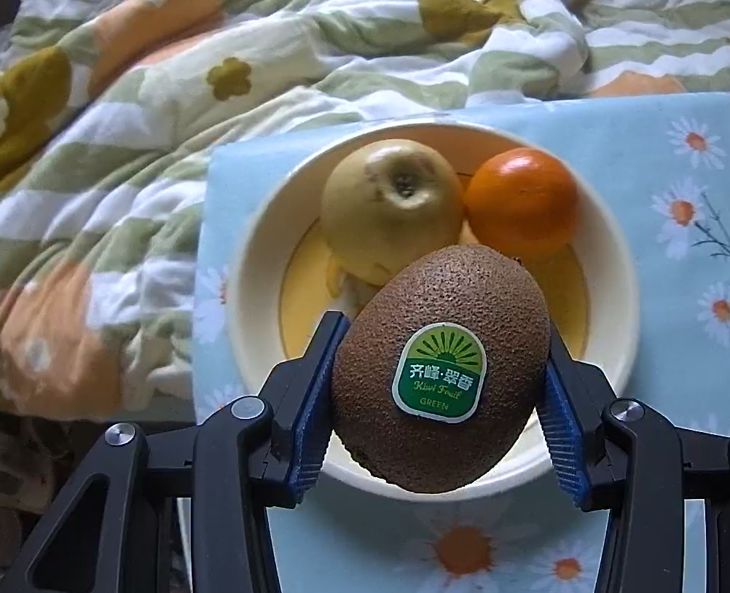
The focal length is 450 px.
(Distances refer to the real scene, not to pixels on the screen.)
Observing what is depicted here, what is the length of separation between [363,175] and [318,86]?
0.447m

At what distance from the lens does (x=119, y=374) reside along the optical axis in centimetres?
47.4

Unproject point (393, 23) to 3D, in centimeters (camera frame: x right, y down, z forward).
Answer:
(3.0, -39.1, 56.4)

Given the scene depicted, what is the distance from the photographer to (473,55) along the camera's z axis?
1.774 ft

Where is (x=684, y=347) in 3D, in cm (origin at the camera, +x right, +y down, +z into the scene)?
(17.4, 3.7, 20.4)

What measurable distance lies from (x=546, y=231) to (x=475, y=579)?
0.172 meters

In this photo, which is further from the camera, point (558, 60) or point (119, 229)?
point (119, 229)

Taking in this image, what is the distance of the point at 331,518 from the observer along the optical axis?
0.199 metres

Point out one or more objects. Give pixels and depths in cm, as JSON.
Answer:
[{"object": "yellow pear", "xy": [392, 202], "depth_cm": 18.8}, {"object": "orange", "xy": [521, 199], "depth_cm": 19.3}, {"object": "brown kiwi", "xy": [441, 369], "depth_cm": 9.0}, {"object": "cream plate", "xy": [618, 267], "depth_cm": 19.6}]

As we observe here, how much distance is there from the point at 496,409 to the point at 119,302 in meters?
0.490

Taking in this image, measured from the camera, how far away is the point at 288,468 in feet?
0.253

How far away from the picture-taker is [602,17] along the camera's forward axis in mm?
598

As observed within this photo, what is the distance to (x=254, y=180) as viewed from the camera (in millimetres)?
283

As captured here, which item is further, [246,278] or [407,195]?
[246,278]

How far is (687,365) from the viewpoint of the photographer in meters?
0.200

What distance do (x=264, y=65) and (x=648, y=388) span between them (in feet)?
1.941

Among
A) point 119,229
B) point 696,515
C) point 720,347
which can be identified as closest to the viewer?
point 696,515

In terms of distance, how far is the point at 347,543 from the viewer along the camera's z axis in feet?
0.634
